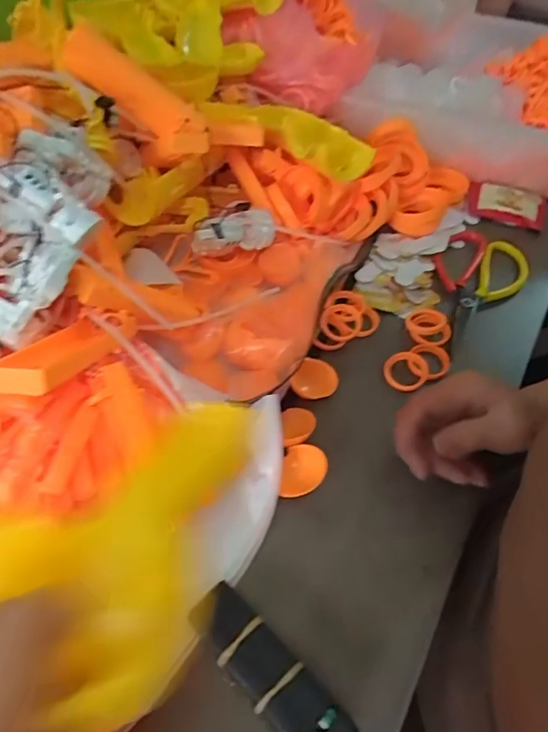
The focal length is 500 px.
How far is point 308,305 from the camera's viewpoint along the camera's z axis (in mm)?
410

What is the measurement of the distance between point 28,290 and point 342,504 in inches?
9.87

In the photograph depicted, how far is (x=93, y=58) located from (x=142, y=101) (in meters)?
0.043

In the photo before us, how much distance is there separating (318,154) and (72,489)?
326 millimetres

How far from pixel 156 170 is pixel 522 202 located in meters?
0.397

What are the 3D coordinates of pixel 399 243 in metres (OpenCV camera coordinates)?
(0.133, -0.129, 0.523)

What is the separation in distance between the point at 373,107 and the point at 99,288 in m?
0.398

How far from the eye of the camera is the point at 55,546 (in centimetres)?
29.3

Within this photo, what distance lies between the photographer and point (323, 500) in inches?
14.02

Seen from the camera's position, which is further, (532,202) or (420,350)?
(532,202)

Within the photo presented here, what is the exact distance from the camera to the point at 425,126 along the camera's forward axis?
533mm

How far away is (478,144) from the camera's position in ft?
1.806

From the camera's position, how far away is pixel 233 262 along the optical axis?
0.471 metres

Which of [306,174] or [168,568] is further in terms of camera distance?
[306,174]

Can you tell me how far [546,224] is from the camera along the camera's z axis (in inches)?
21.75

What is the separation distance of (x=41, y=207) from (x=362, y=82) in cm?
39.4

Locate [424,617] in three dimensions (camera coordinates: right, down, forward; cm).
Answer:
(9.8, 16.3, 32.3)

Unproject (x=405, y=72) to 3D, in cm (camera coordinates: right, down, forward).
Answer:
(15.3, -34.2, 57.8)

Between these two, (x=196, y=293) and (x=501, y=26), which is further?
(x=501, y=26)

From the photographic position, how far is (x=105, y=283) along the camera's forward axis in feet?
1.082

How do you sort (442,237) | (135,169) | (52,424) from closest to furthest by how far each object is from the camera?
(52,424) → (135,169) → (442,237)

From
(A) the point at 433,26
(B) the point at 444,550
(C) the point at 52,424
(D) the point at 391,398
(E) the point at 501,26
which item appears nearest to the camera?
(C) the point at 52,424

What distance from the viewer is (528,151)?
55.6 cm
